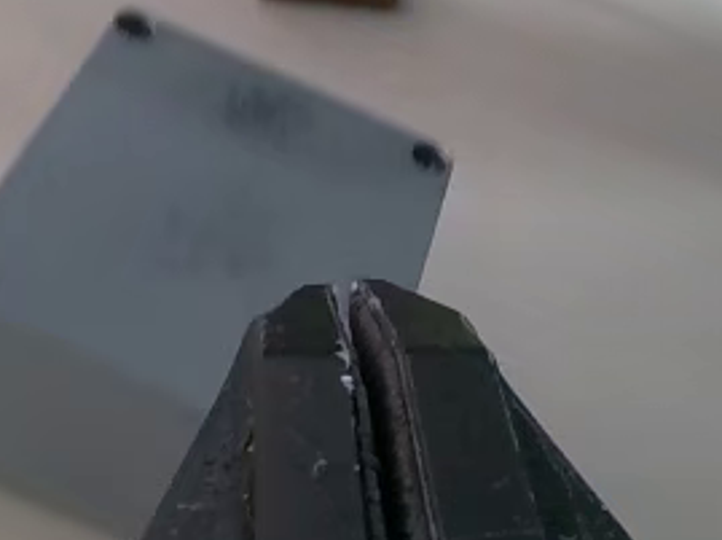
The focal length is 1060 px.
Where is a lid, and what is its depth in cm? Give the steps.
Position in the image: (234, 149)
Edge pixels: (26, 494), (310, 87)
Size in pixels = sqrt((310 - 26)**2 + (494 - 87)**2) = 496 px
Physical size ~ 8.8 cm
Distance from the camera = focal length * physical size / size in pixels = 1060 * 8.8 / 496 = 18.8 cm
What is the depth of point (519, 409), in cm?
7.3
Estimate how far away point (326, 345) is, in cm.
7.8
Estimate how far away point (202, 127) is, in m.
0.183
